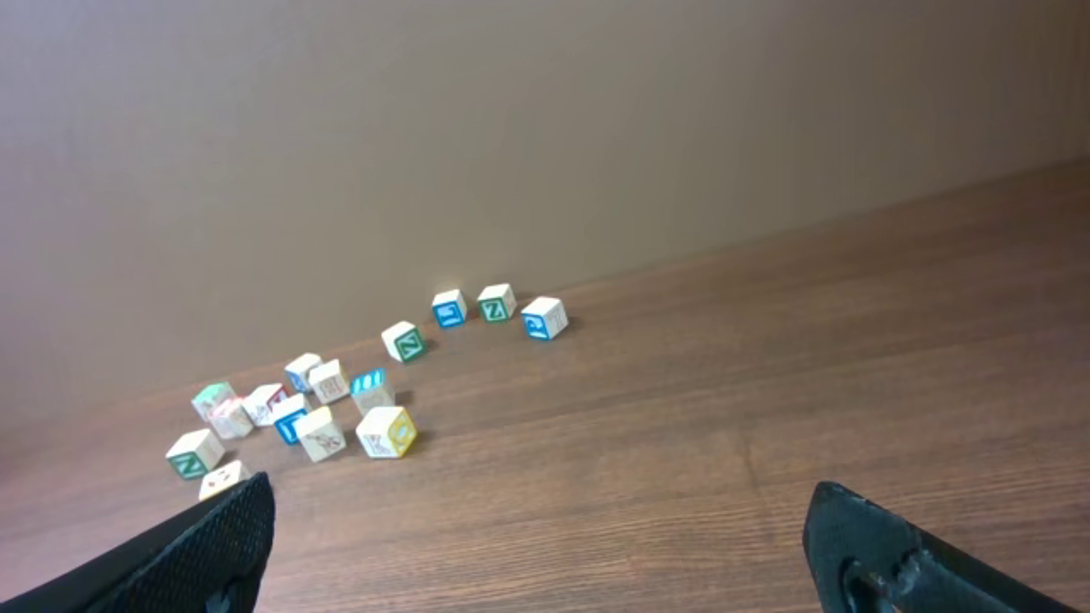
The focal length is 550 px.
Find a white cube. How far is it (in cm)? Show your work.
Location: (319, 433)
Opposite edges: (310, 414), (330, 454)
Span in the image = sqrt((330 - 310)**2 + (454 - 414)**2) = 45 px
True span ~ 3.8 cm
Depth = focal length * true span / span in the image = 550 * 3.8 / 45 = 46.4 cm
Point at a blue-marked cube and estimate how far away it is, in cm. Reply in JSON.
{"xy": [448, 305], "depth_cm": 62.1}
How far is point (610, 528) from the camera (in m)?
0.32
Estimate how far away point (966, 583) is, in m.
0.06
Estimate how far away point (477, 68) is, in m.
0.54
